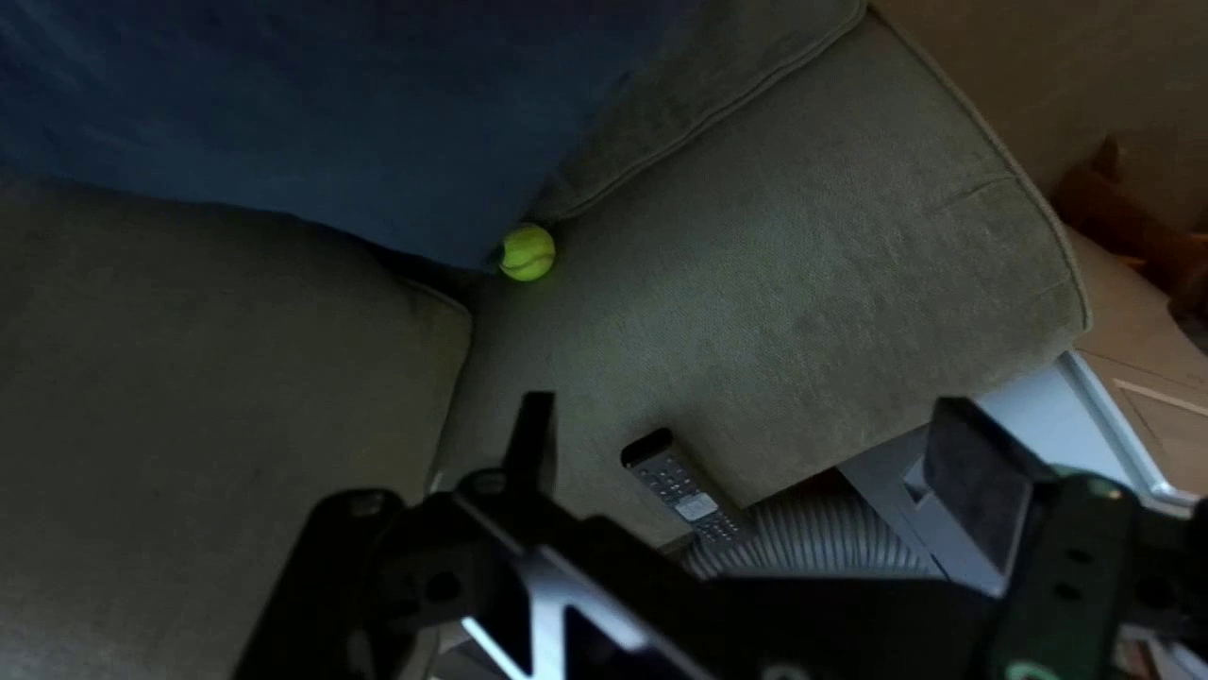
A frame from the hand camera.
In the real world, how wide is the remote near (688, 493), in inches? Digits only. 1.8
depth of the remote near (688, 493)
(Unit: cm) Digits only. 62.2
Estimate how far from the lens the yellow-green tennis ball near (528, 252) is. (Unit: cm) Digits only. 70.9
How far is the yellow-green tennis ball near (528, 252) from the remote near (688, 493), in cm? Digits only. 28.9
